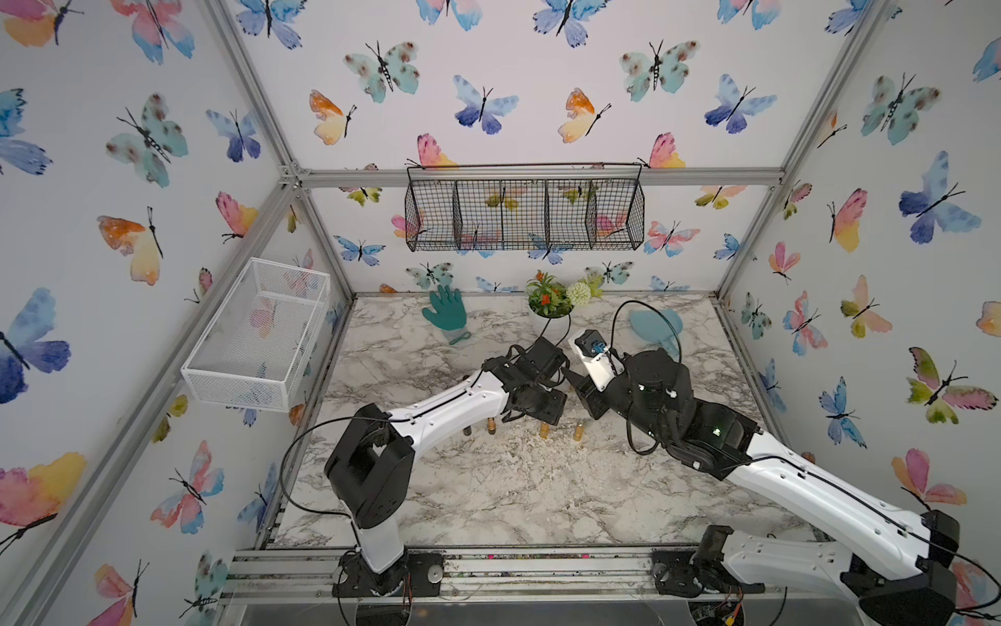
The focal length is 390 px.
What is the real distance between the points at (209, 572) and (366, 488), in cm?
52.7
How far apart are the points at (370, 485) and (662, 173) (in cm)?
91.7
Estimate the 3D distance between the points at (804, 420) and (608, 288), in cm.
63.5
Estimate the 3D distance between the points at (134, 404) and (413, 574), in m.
0.533
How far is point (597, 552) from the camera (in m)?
0.786
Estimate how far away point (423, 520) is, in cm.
81.9
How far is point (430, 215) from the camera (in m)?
1.016
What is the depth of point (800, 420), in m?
1.014
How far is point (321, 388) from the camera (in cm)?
108.5
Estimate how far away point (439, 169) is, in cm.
95.9
